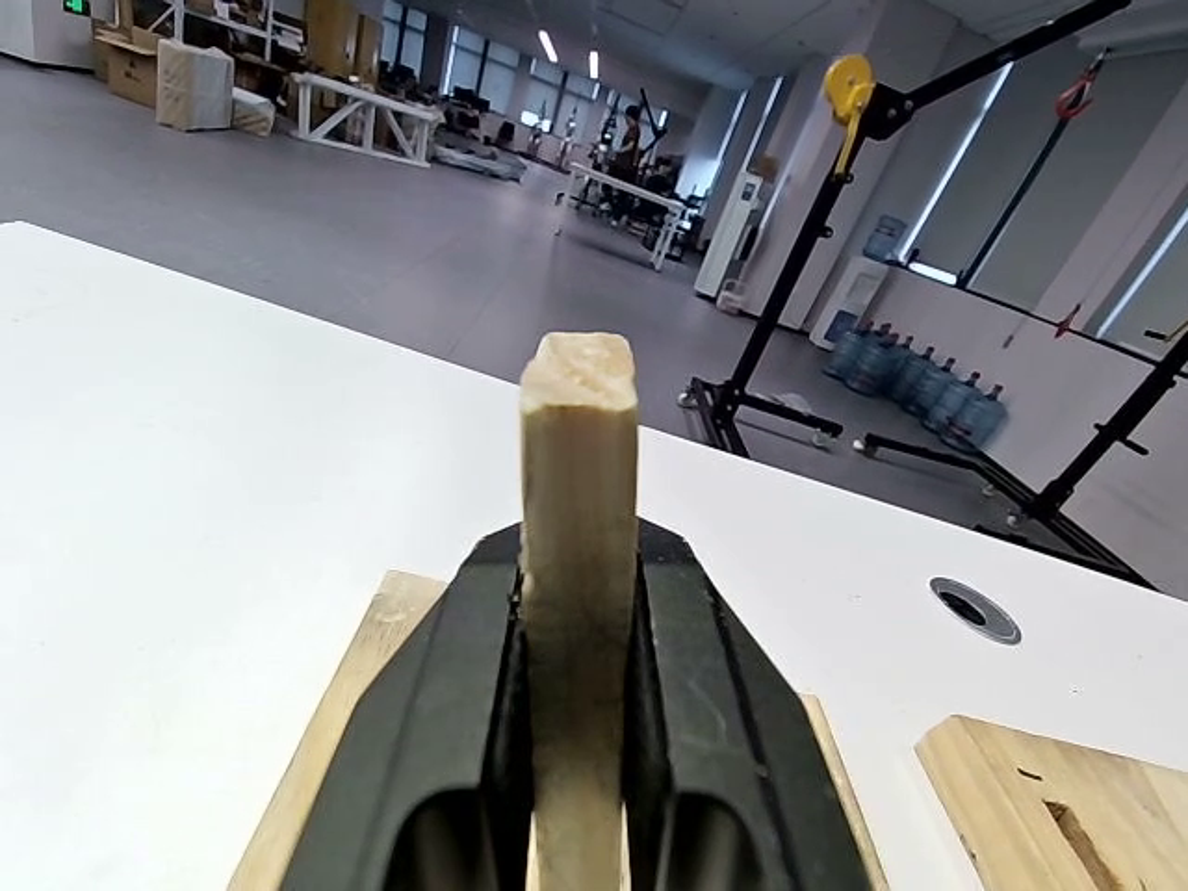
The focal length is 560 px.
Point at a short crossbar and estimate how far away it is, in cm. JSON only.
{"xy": [578, 409], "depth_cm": 5.9}
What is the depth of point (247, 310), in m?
0.390
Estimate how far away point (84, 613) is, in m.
0.180
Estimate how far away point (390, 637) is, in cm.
19.4
